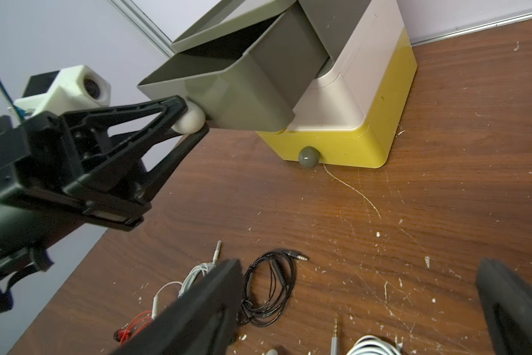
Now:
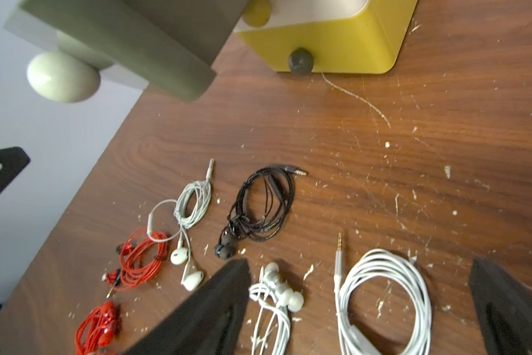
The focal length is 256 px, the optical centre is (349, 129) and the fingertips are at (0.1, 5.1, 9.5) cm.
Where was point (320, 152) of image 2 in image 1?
[320, 239]
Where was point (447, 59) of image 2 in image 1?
[426, 161]
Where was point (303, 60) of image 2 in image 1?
[311, 157]
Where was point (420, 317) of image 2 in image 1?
out of view
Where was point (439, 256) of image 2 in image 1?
[421, 342]
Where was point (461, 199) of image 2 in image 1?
[438, 288]
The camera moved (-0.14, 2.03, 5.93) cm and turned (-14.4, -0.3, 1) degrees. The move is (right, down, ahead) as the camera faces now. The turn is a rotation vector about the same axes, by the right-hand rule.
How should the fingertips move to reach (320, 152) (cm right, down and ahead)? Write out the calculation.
In image 1: (320, 239)
Lens distortion: small, but non-square pixels can throw off triangulation
Estimated depth ~ 27.0 cm
Right of the camera = (x - centre x) * depth / focal length = (320 - 349) * 27.0 / 256 = -3.1 cm
Down from the camera = (y - centre y) * depth / focal length = (152 - 129) * 27.0 / 256 = 2.4 cm
Offset = (right, down, depth) - fingertips = (-3.1, 2.4, 27.0) - (0.1, 5.1, 9.5) = (-3.2, -2.7, 17.5) cm
Between the fingers? no
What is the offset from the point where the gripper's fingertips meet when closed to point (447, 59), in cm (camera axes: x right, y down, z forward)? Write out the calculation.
In image 1: (426, 161)
Lens distortion: small, but non-square pixels can throw off triangulation
Estimated depth ~ 24.6 cm
Right of the camera ~ 9.4 cm
Down from the camera ~ -6.3 cm
Offset = (right, down, depth) - fingertips = (9.4, -6.3, 24.6) - (0.1, 5.1, 9.5) = (9.3, -11.4, 15.1) cm
Between the fingers? no
